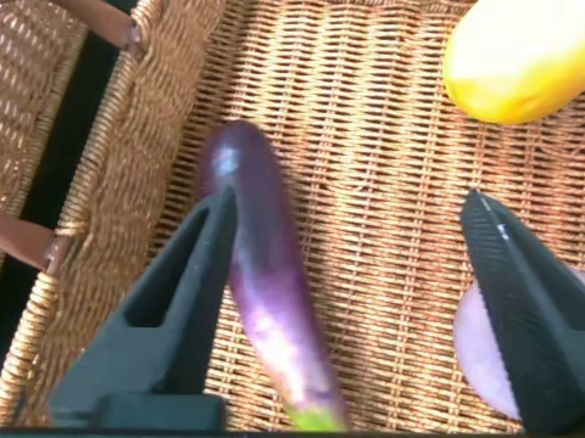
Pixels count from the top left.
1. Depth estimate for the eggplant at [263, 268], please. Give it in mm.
About 188 millimetres
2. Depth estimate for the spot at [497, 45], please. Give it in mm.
About 165 millimetres
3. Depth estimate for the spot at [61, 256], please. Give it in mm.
About 170 millimetres
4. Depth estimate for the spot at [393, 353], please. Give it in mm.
About 198 millimetres
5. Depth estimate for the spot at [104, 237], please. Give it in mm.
About 191 millimetres
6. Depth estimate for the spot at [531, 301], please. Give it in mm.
About 86 millimetres
